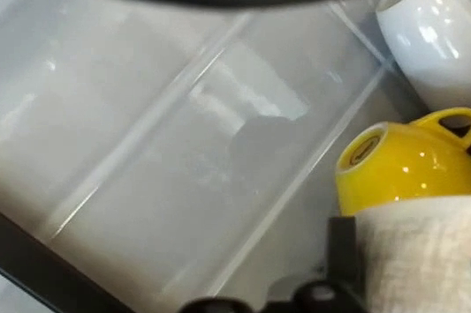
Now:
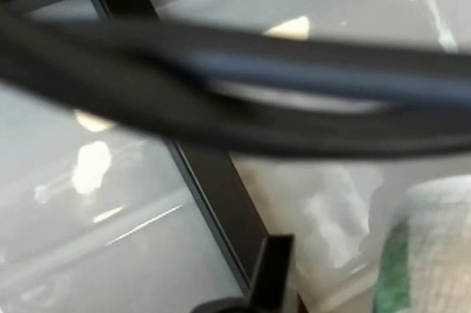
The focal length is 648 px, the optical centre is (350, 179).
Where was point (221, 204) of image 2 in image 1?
[40, 279]
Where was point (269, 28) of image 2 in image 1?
[18, 76]
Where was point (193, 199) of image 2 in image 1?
[12, 281]
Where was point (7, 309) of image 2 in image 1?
out of view
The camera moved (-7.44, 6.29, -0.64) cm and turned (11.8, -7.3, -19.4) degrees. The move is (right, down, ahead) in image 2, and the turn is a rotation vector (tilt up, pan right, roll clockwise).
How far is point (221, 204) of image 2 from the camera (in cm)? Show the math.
Match in image 1: (40, 279)
Lens distortion: small
Corrected for the turn = (40, 279) rotated by (-11.8, 7.3, 19.4) degrees = (89, 314)
Disparity in x = 89 - 221 = -132 px
Pixels from centre = 89 - 350 = -261 px
Depth = (focal length * move right - pixels from centre * move ahead) / disparity = (648 * (-7.44) - (-261) * (-0.64)) / (-132) = (-4821.12 - 167.04) / (-132) = -4988.16 / (-132) = 37.8 cm
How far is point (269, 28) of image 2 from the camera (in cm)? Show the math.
Match in image 1: (18, 76)
Lens distortion: small
Corrected for the turn = (18, 76) rotated by (-11.8, 7.3, 19.4) degrees = (149, 127)
Disparity in x = 149 - 269 = -120 px
Pixels from centre = 149 - 350 = -201 px
Depth = (focal length * move right - pixels from centre * move ahead) / disparity = (648 * (-7.44) - (-201) * (-0.64)) / (-120) = (-4821.12 - 128.64) / (-120) = -4949.76 / (-120) = 41.2 cm
